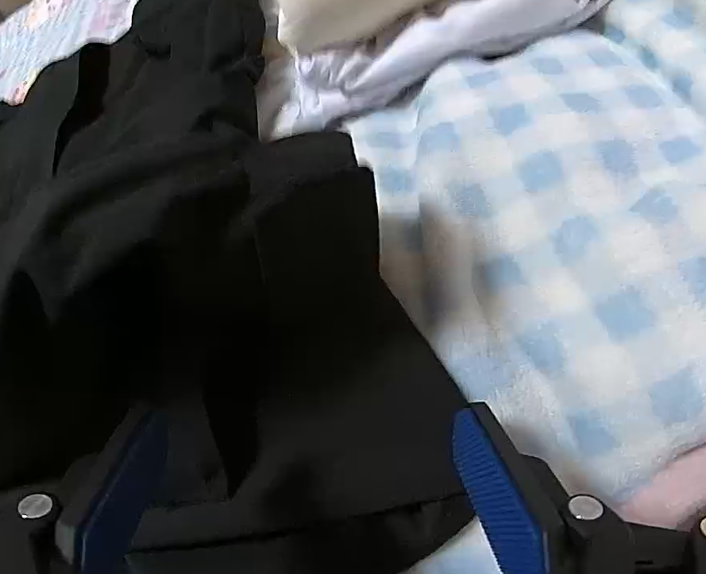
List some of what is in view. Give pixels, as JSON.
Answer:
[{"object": "bed", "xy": [666, 209]}, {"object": "blue-checked cartoon blanket", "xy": [587, 257]}]

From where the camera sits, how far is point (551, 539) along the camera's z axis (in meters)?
0.07

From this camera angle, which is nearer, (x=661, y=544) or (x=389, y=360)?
(x=661, y=544)

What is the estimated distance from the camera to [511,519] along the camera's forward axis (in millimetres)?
78

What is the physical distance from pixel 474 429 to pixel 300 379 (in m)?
0.07

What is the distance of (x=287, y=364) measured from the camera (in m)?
0.16

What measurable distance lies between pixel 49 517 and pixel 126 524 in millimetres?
18

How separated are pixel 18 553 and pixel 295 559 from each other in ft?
0.29

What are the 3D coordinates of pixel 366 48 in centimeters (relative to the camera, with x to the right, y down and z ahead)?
(0.9, -11.9, 22.5)

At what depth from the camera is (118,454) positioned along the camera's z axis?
0.269ft

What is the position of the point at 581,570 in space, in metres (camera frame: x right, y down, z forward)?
(0.035, 0.042, 0.059)

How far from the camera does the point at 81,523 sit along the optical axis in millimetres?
62

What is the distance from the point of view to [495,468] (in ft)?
0.29

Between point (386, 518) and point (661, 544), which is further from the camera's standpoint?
point (386, 518)

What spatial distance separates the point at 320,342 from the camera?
166mm

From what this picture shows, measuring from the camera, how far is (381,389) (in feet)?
0.52
